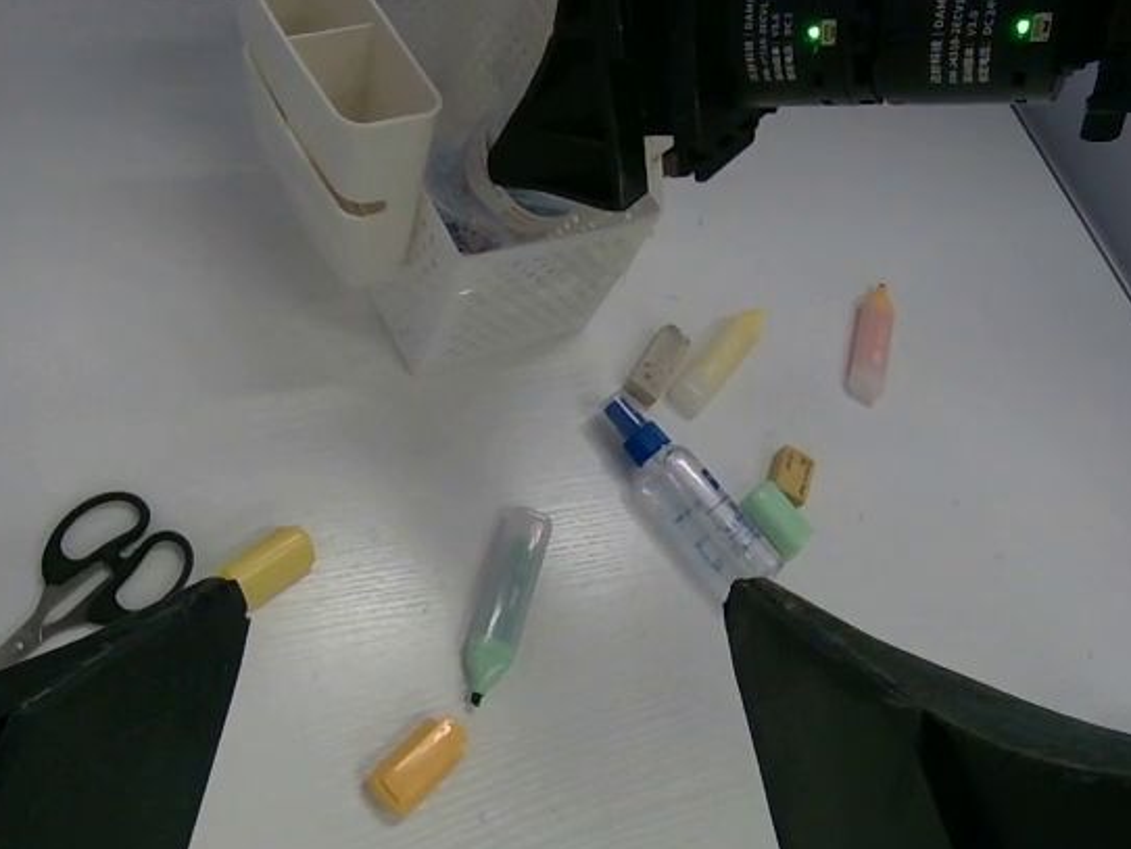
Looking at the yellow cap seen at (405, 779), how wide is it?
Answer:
0.023 metres
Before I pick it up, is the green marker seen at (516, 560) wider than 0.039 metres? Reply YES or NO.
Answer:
NO
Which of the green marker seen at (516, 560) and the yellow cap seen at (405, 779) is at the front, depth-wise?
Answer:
the yellow cap
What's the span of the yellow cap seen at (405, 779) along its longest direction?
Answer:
0.047 metres
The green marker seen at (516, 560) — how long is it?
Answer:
0.104 metres
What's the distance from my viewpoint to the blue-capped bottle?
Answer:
0.439 metres
